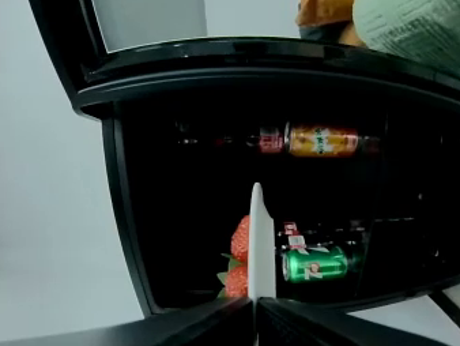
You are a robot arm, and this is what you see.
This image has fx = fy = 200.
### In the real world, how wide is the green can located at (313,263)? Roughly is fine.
Approximately 58 mm.

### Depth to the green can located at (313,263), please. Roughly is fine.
Approximately 346 mm.

